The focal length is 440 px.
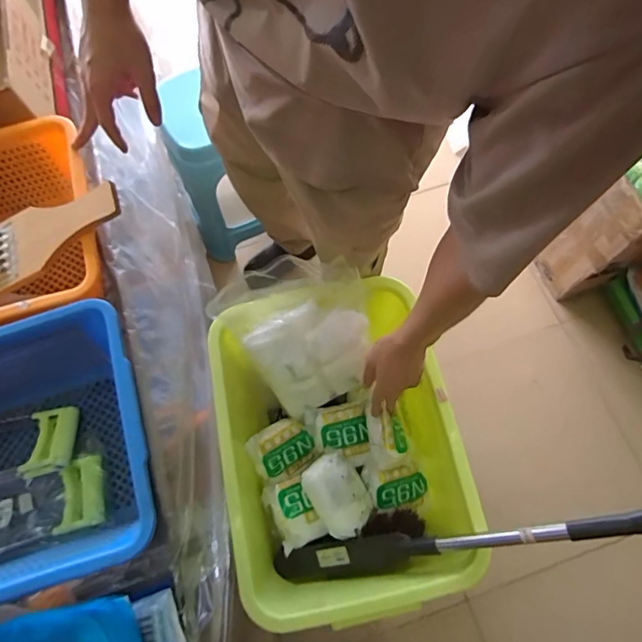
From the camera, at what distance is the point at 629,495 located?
4.164 ft

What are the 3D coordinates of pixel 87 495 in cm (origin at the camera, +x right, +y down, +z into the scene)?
(-28.8, 21.5, 54.1)

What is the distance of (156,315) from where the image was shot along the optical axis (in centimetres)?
70.1

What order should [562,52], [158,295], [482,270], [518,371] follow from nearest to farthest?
[562,52], [482,270], [158,295], [518,371]

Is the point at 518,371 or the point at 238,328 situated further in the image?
the point at 518,371

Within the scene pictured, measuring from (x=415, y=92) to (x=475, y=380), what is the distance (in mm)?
1293

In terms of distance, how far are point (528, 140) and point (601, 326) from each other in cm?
139.5

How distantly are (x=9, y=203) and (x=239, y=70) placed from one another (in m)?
0.44

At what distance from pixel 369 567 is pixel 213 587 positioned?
278 millimetres

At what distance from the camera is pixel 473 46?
234 millimetres

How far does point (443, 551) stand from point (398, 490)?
158mm

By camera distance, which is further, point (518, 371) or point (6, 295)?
point (518, 371)

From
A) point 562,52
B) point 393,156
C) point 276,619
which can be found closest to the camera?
point 562,52

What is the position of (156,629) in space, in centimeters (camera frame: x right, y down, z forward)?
(-17.1, 32.0, 45.5)

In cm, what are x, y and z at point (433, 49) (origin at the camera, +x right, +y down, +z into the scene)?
(6.4, -15.5, 25.1)

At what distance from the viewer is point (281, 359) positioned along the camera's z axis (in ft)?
2.40

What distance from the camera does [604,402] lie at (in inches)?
54.41

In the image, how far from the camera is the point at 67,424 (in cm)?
56.8

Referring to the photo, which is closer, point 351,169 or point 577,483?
point 351,169

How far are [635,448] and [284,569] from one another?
3.821ft

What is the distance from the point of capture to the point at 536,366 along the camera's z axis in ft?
4.69

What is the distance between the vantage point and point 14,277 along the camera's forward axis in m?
0.55

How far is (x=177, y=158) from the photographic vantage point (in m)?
1.24
